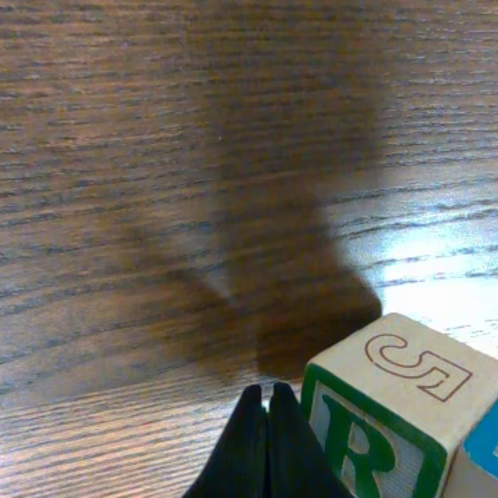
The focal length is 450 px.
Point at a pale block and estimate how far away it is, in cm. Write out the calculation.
Location: (401, 388)
Opposite edges: (314, 357), (457, 447)
Size in pixels = sqrt((457 - 314)**2 + (447 - 357)**2) = 169 px
True size ~ 2.9 cm
Distance = focal length * true size / size in pixels = 450 * 2.9 / 169 = 7.7 cm
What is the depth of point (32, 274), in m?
0.08
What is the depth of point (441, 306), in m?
0.12
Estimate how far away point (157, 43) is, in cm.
7.2
